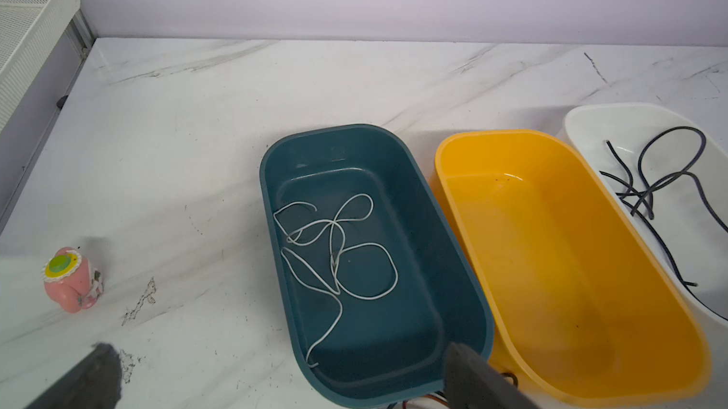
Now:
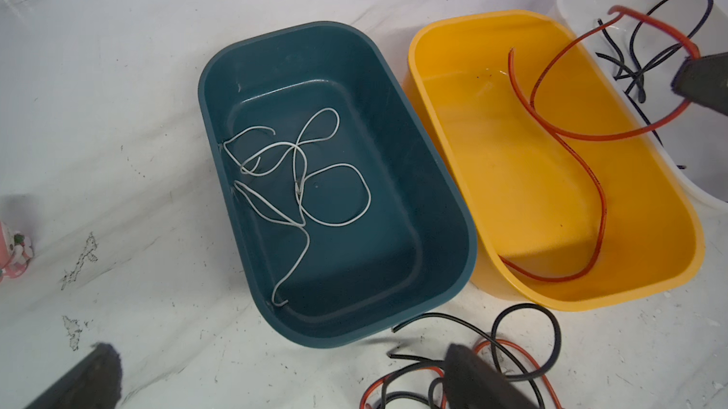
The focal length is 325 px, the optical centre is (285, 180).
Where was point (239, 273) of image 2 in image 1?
[277, 331]
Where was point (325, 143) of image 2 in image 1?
[359, 223]
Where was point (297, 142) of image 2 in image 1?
[334, 219]
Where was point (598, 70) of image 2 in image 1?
[602, 187]
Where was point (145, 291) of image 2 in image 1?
[192, 337]
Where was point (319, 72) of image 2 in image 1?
[357, 162]
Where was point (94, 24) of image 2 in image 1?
[175, 104]
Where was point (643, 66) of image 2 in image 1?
[650, 185]
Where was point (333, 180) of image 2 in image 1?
[364, 257]
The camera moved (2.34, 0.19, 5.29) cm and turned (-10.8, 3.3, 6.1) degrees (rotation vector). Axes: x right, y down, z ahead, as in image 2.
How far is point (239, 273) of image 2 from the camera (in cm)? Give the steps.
In image 1: (277, 331)
Lens distortion: small, but non-square pixels can throw off triangulation
Estimated depth ~ 27.9 cm
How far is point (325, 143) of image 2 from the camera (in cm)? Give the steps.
In image 1: (359, 223)
Lens distortion: small
With the camera's turn undone = (359, 223) rotated by (10.8, -3.3, -6.1) degrees = (340, 154)
Disparity in x = 340 - 325 = 15 px
Pixels from centre = 340 - 285 = 55 px
Depth = (focal length * move right - pixels from centre * move ahead) / disparity = (325 * 2.34 - 55 * 5.29) / 15 = (760.5 - 290.95) / 15 = 469.55 / 15 = 31.3 cm
